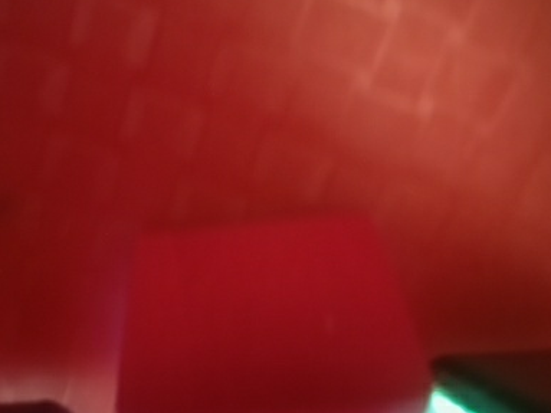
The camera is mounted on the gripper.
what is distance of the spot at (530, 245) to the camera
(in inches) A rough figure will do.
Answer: About 3 in
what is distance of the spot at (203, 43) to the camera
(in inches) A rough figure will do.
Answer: About 2 in
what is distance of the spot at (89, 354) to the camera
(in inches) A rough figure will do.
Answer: About 3 in
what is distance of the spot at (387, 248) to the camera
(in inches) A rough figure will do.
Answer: About 3 in
